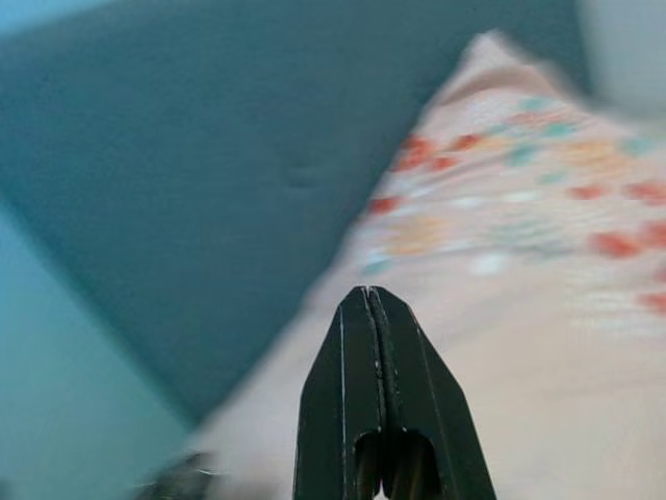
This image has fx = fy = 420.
Q1. does the spot at 380,458 sit closer to the lens than the spot at 631,341 does
A1. yes

Q2. Does the camera see the spot at 348,364 from a shorter distance than the spot at 608,307?
A2. yes

Q3. How far away does the spot at 318,381 sit from the point where this was shot (mm)? A rough figure will do.
A3. 78 mm

Q4. Report the point-to-point distance between the spot at 380,458 and the spot at 541,210. Answer in mm. A rough figure will do.
A4. 325 mm

Q5. How far is the spot at 475,209 from where the picture was taken (mm)? A rough figure will do.
A5. 397 mm

